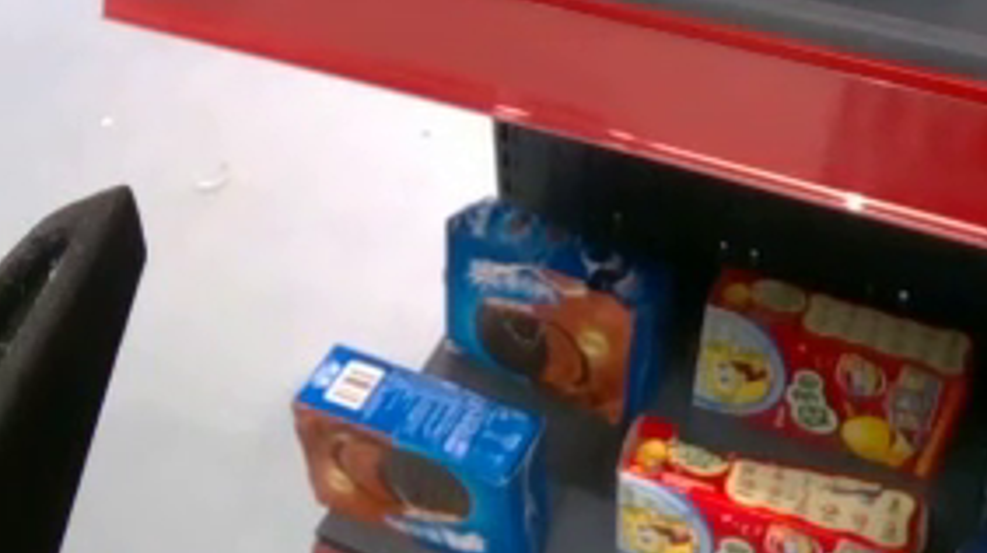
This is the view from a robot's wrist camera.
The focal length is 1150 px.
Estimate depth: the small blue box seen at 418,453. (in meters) 0.587 meters
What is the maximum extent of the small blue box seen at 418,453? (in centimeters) 13.8 centimeters
